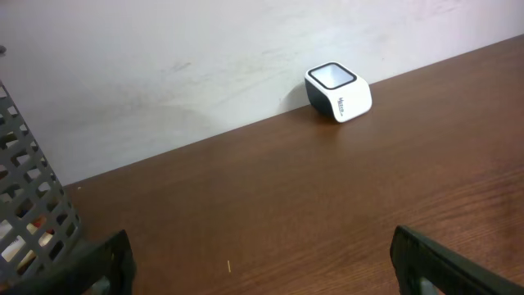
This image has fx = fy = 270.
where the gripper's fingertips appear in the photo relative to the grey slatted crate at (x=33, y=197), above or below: Below.
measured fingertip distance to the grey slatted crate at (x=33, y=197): 34 cm.
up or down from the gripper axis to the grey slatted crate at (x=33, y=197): Down.
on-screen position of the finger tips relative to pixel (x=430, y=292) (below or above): Above.
